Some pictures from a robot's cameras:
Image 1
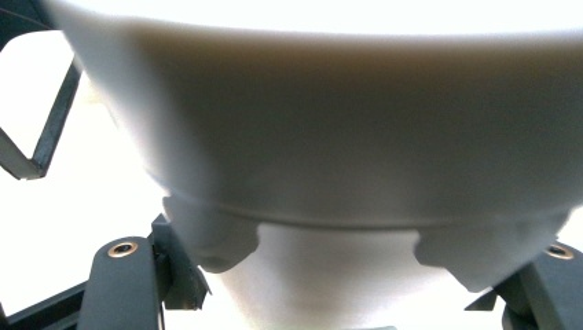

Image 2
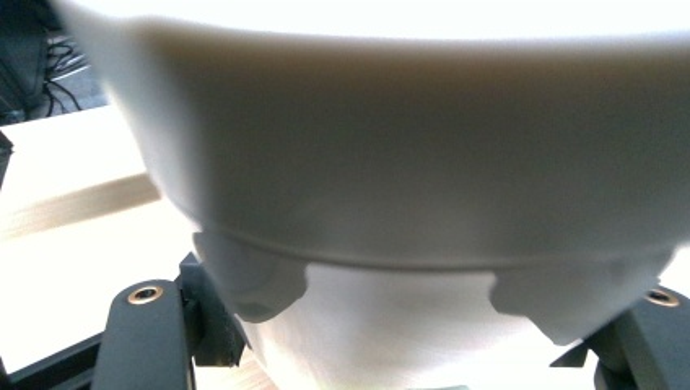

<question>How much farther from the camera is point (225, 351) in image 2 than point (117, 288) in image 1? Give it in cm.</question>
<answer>2.2</answer>
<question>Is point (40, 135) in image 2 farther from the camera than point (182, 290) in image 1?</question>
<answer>Yes.</answer>
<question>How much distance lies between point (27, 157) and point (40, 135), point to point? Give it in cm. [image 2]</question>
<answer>3.2</answer>
